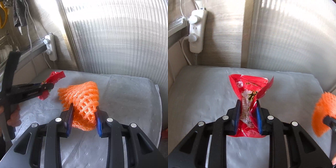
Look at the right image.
Input: If I'm looking through this camera, how far away is the spot at pixel column 204, row 126?
A) 0.059 metres
B) 0.143 metres
C) 0.092 metres
D) 0.224 metres
Output: A
Input: Is the separation between the crumpled red snack wrapper at column 248, row 89 and the camera under 0.07 metres?
A) Yes
B) No
Output: B
Input: Tell me if the spot at pixel column 301, row 30 is beyond 0.078 metres from the camera.
A) No
B) Yes
Output: B
Input: Tell me how far into the scene the white power strip at column 197, row 31 sits, measured from the camera.
A) 0.249 metres
B) 0.098 metres
C) 0.397 metres
D) 0.156 metres
Output: D
